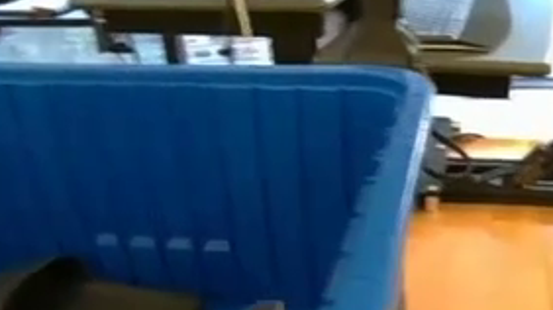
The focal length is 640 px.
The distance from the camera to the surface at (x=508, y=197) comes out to 649 mm.
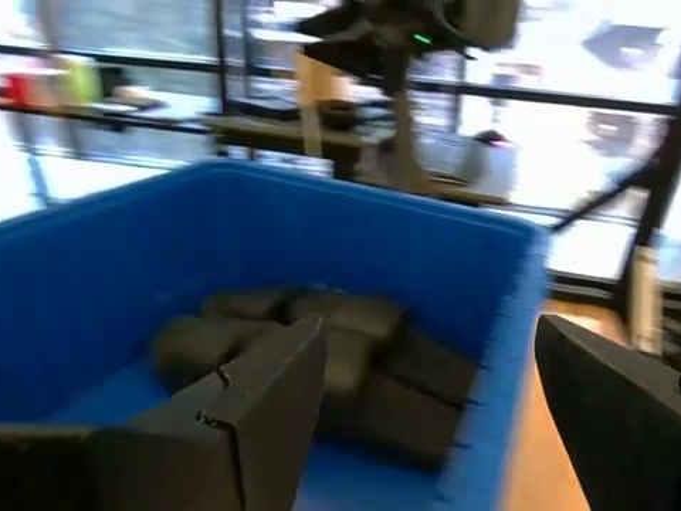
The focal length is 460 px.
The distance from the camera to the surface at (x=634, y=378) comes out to 68 mm.
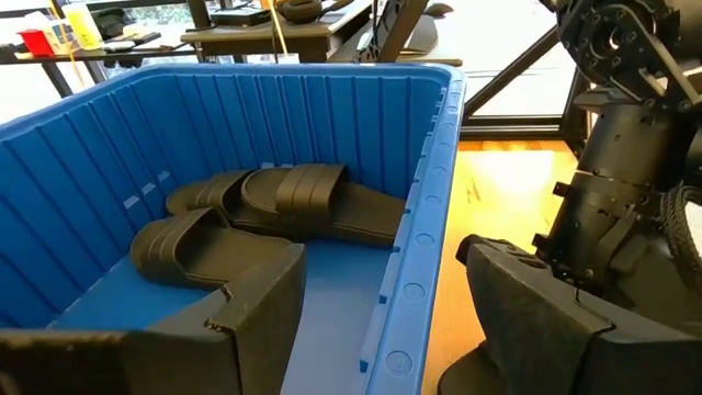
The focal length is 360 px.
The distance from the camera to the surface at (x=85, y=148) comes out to 333 mm.
